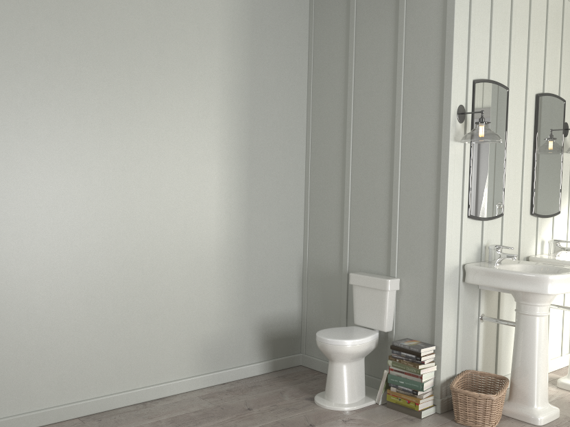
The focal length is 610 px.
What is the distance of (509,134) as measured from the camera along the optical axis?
13.6 feet

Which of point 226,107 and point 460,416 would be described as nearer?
point 460,416

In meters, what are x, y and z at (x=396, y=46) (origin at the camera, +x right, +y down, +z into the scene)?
(0.70, -1.06, 3.97)

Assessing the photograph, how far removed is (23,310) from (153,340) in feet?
2.86

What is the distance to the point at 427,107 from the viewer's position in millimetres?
3810

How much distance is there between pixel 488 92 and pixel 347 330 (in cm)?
174

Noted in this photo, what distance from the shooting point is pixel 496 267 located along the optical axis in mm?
3837

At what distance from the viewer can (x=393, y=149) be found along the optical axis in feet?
13.1

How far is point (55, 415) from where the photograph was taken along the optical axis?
3280 millimetres

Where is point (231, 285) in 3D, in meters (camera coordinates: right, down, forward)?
(-0.37, 0.49, 4.13)

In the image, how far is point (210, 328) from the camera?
4021 millimetres

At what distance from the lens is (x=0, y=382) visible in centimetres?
307

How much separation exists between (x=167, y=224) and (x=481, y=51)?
222cm

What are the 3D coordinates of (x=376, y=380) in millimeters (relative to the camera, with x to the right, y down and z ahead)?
(598, 1106, 4105)

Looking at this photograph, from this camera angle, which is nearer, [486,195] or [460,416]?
[460,416]

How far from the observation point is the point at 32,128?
3.13m

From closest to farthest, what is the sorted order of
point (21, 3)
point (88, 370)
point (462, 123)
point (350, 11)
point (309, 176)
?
point (21, 3)
point (88, 370)
point (462, 123)
point (350, 11)
point (309, 176)

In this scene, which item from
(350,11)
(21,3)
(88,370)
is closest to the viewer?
(21,3)

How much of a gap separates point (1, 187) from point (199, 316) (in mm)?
1537

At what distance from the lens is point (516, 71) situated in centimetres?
420

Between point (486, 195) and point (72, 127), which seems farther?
point (486, 195)

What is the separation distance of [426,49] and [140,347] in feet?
8.29

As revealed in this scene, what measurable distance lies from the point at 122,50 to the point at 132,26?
0.16 metres
